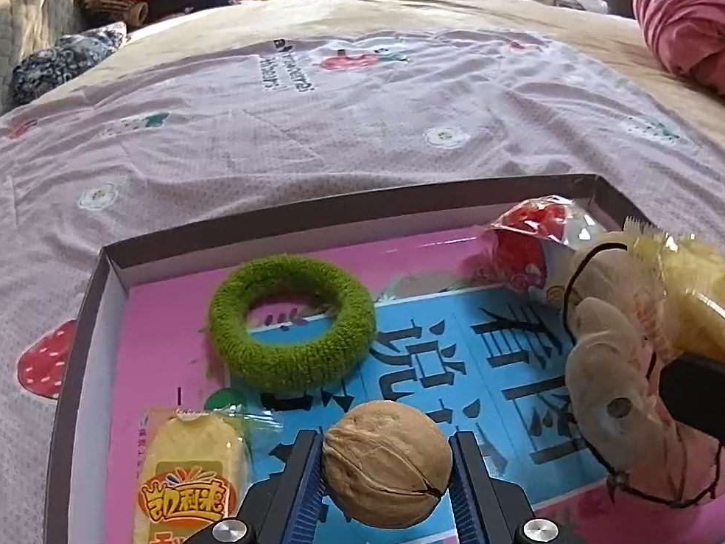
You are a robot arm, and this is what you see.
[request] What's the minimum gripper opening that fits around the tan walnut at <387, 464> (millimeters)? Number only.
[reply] 31
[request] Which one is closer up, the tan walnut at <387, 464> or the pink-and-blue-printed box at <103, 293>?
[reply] tan walnut
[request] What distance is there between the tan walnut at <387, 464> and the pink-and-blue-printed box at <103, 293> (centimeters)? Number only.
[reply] 18.2
